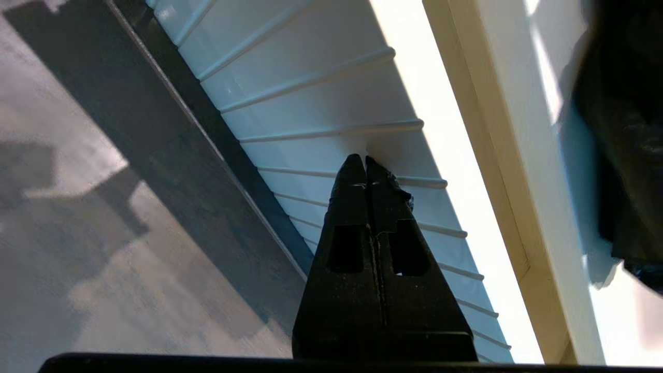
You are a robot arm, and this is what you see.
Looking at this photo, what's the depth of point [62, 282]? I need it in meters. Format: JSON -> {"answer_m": 0.383}
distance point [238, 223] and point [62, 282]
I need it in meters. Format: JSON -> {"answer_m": 0.215}
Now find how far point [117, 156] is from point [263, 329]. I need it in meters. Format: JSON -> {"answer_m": 0.333}
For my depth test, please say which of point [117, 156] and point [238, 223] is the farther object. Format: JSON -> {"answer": "point [238, 223]"}
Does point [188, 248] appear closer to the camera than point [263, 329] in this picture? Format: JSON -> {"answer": true}
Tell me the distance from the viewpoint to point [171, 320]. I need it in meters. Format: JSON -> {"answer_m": 0.453}
